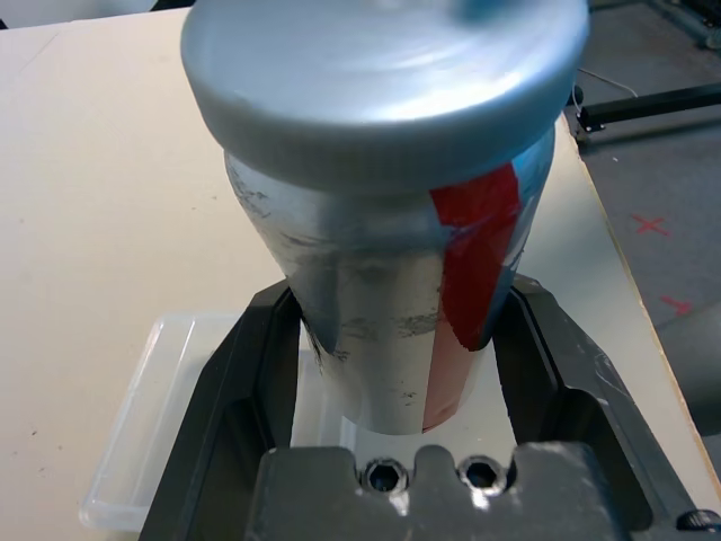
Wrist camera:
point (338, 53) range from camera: 6.0cm
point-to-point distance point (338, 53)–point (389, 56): 0.7cm
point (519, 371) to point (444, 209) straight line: 5.2cm
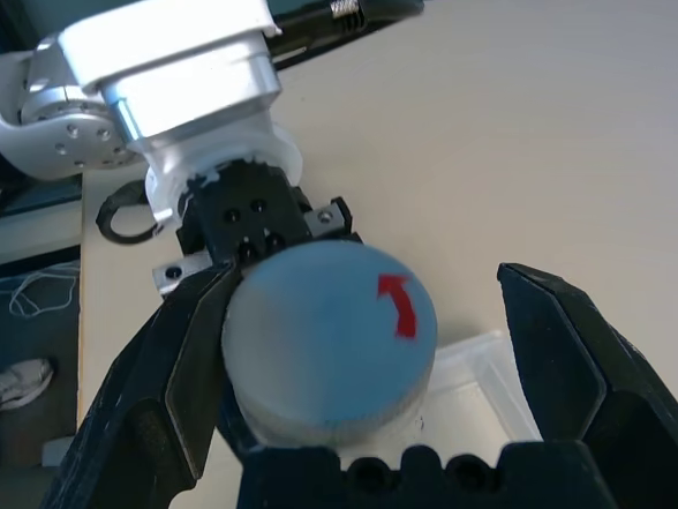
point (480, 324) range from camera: 31.1cm
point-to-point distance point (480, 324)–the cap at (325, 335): 23.1cm
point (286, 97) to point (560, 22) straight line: 44.0cm
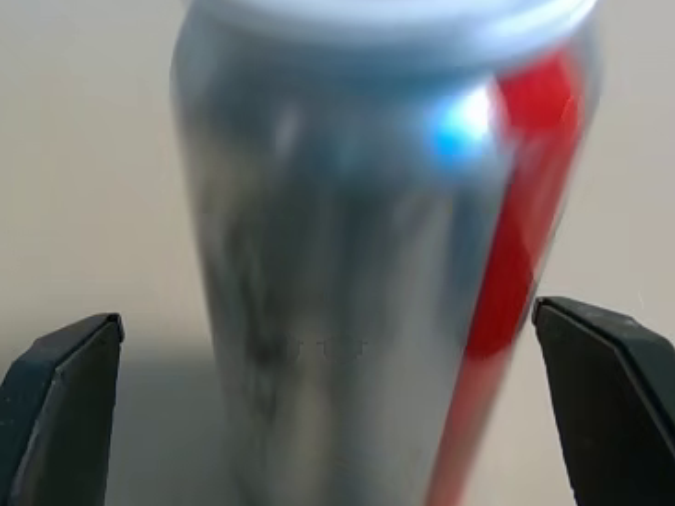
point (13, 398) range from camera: 8.7cm
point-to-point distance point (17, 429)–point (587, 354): 7.5cm
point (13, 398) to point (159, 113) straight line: 13.7cm
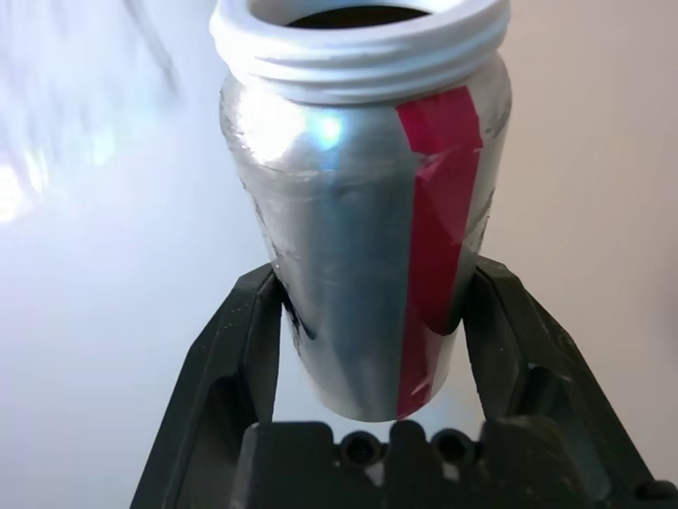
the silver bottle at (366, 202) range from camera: 6.8cm
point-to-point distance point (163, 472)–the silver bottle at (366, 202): 5.3cm
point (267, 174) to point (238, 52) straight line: 1.9cm
